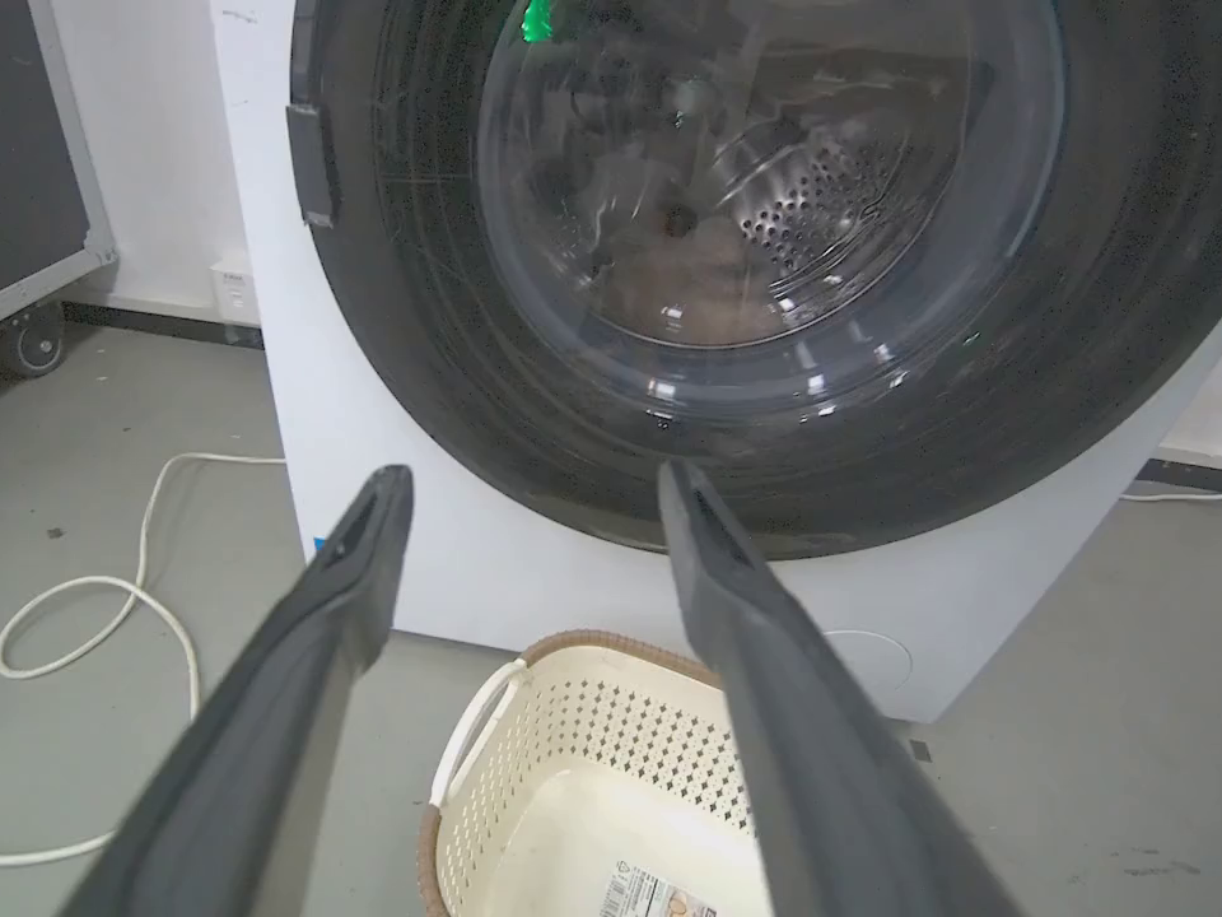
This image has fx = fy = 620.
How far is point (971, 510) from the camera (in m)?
0.376
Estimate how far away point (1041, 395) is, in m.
0.332
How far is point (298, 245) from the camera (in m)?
0.400
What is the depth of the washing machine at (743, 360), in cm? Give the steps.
Physical size ~ 61.0 cm
Endpoints: (269, 360), (1216, 360)
Size in pixels = 1216 - 269 = 947 px
Depth = focal length * physical size / size in pixels = 620 * 61.0 / 947 = 39.9 cm
